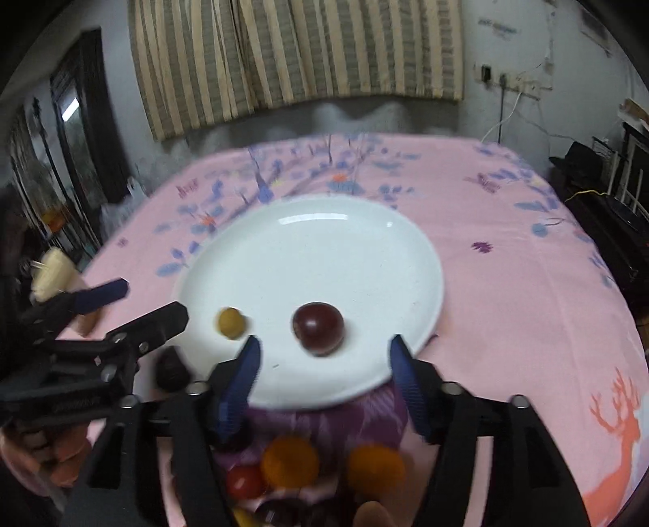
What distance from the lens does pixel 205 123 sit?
875mm

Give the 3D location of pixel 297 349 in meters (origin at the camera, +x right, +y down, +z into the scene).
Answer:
(-0.023, 0.059, 0.195)

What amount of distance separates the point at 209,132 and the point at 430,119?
39.31 inches

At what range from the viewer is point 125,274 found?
1.014ft

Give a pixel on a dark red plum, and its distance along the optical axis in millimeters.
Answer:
[319,326], 170 millimeters

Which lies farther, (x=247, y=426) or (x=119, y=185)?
(x=119, y=185)

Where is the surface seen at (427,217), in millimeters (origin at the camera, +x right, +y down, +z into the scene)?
(134, -78, 303)

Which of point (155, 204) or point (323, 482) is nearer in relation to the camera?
point (323, 482)

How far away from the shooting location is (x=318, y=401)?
0.447 ft

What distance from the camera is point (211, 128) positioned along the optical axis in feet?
3.109

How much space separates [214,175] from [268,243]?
13.11 inches

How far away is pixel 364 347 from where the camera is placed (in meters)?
0.187

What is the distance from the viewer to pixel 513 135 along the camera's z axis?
0.710m

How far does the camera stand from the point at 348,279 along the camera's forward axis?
243 mm

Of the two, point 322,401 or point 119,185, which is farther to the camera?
point 119,185

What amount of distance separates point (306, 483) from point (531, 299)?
0.252m

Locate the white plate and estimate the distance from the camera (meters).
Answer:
(365, 251), 0.261 meters

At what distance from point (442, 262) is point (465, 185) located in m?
0.206

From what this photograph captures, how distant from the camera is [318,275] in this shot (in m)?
0.251
